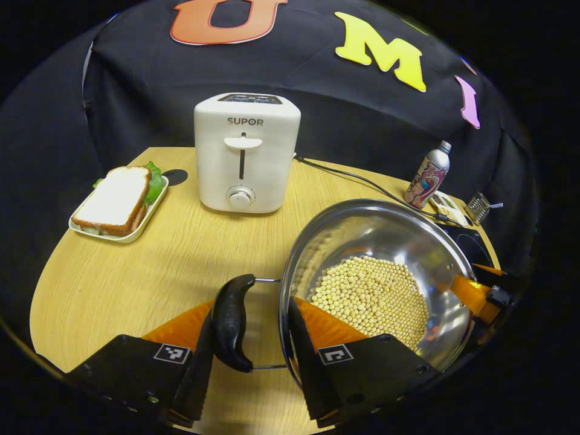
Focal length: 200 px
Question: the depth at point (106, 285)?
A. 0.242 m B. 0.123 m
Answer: B

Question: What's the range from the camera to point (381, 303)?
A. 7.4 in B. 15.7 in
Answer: A

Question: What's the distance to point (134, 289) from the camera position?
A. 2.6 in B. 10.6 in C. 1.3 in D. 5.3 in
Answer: D

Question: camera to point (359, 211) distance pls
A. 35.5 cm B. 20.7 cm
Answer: B

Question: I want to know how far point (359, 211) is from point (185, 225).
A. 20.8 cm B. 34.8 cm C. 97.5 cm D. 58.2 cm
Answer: A

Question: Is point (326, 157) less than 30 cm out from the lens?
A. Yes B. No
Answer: B

